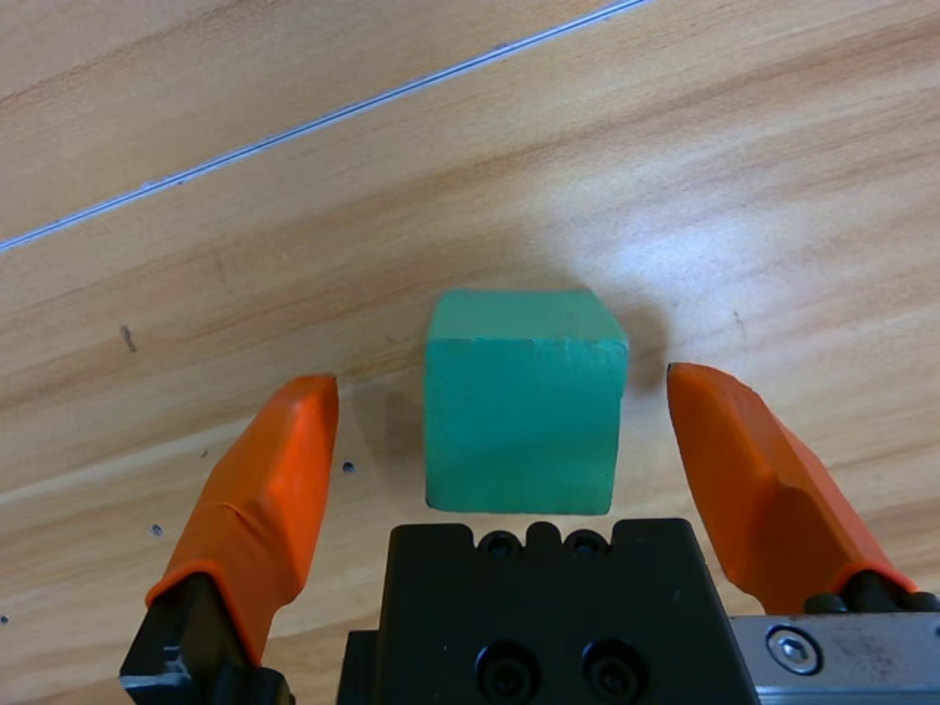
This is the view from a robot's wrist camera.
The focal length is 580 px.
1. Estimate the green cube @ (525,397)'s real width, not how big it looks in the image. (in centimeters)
Approximately 4.0 cm.
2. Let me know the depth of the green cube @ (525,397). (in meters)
The camera is 0.117 m from the green cube @ (525,397).
